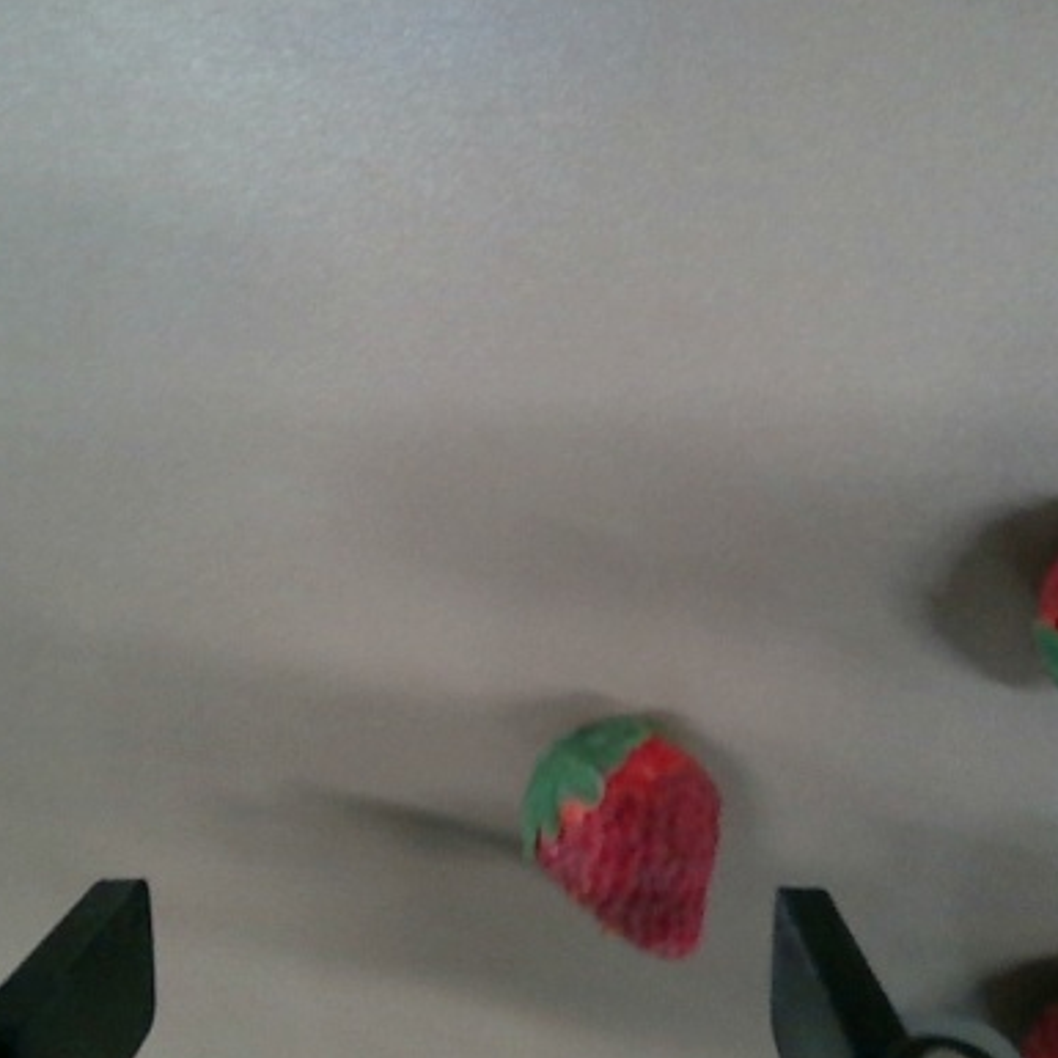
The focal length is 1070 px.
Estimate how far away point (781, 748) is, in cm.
18.7
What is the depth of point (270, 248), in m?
0.174
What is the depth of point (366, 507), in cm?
18.3
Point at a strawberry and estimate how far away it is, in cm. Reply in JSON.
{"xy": [619, 806], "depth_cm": 16.5}
